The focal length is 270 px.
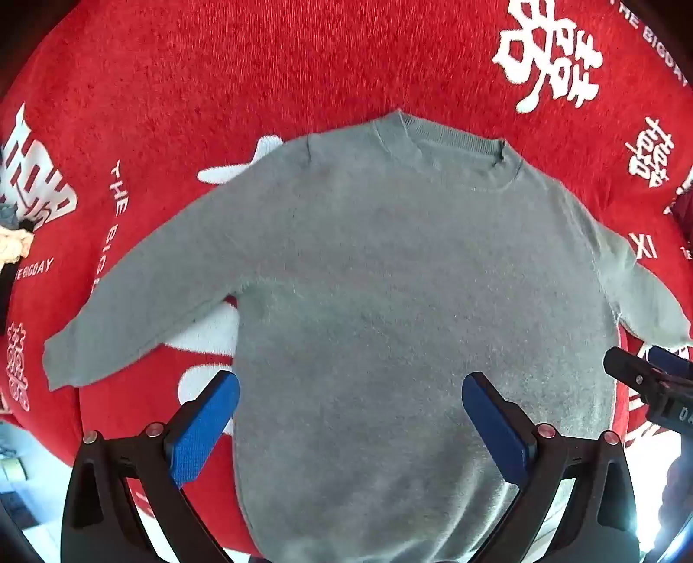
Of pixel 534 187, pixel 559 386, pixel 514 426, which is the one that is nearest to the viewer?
pixel 514 426

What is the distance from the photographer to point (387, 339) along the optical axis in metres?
0.21

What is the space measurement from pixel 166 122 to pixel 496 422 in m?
0.46

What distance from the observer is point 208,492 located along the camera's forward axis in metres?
0.19

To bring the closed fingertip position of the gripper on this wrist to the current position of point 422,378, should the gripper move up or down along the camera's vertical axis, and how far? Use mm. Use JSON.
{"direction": "down", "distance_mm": 33}

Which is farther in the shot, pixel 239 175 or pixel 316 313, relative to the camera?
pixel 239 175

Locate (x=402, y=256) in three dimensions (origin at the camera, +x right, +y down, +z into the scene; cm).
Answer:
(4.9, -3.2, 23.0)

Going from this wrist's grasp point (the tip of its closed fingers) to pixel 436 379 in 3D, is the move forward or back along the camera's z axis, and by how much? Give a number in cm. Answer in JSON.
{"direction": "forward", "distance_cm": 6.8}

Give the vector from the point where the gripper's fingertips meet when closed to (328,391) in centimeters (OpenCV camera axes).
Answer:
(-1.5, 4.5, 7.6)

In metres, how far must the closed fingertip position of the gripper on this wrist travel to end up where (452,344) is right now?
0.12

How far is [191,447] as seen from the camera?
0.211 feet

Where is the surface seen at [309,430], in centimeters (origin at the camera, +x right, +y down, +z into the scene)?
(-3.1, 11.4, 20.0)

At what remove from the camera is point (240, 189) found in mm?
278

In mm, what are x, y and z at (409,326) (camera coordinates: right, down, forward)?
(50, 27, 211)

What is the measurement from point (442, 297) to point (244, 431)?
0.21m

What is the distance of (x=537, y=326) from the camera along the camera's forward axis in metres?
0.20

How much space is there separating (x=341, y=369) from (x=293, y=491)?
123mm

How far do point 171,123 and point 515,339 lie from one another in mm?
487

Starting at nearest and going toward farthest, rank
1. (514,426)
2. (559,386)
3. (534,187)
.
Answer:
(514,426), (559,386), (534,187)

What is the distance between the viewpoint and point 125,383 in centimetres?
23.1

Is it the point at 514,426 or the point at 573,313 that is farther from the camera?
the point at 573,313

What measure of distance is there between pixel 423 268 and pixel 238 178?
0.782ft

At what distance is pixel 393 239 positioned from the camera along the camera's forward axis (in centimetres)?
23.6

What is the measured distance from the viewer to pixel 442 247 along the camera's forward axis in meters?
0.23

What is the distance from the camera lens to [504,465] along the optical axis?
0.209ft

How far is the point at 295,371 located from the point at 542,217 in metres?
0.31
